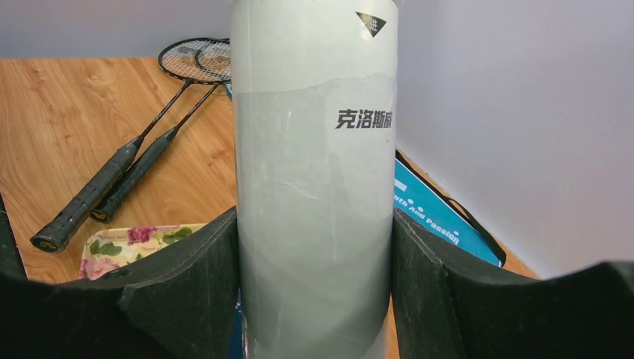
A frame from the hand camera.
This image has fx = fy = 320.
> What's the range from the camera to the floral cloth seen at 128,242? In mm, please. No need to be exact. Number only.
394
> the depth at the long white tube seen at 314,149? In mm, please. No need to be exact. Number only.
94
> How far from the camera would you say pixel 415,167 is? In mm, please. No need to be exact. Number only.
777
